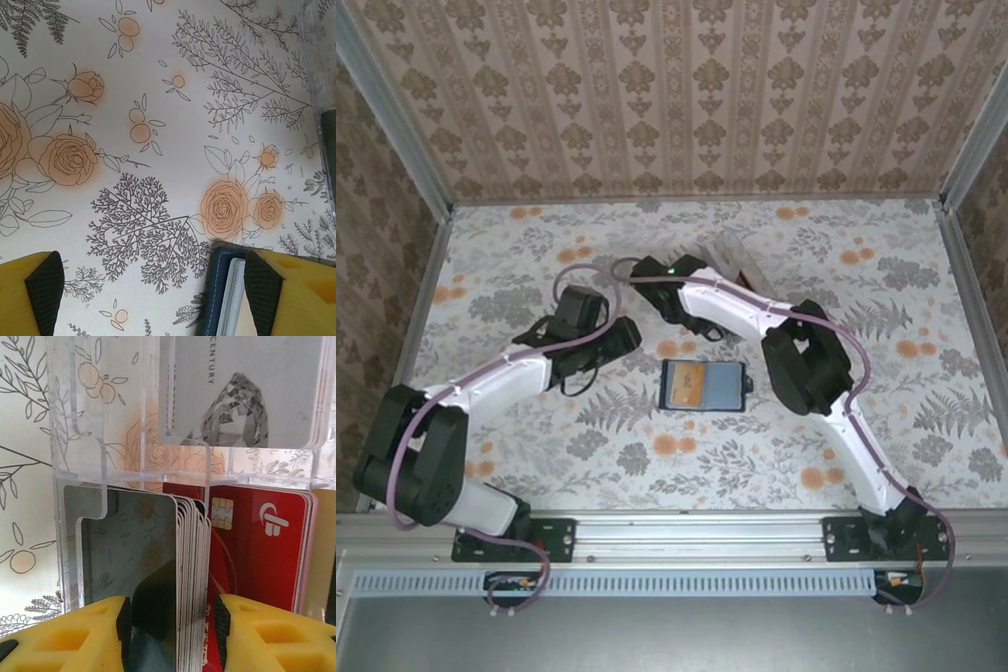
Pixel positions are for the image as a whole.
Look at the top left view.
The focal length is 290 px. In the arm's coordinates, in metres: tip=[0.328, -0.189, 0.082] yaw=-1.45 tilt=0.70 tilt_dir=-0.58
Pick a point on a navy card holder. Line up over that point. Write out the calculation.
Navy card holder: pixel (217, 291)
Going straight down, the gripper lands at: (93, 231)
Offset right in the picture ≈ 0.076 m
Offset up in the picture ≈ -0.044 m
Picture right, in the arm's axes = (cos(yaw), sin(yaw)) = (cos(-1.45), sin(-1.45)) = (0.121, -0.993)
Picture up, in the arm's axes = (-sin(yaw), cos(yaw)) = (0.993, 0.121)
Move = offset right × picture right + offset up × picture up = 0.076 × (0.121, -0.993) + (-0.044) × (0.993, 0.121) = (-0.034, -0.081) m
New position = tip + move = (0.328, -0.189) + (-0.034, -0.081) = (0.294, -0.270) m
Length of the move = √((-0.034)² + (-0.081)²) = 0.088 m
Already lined up (within 0.02 m)? 0.088 ≥ 0.02, so no
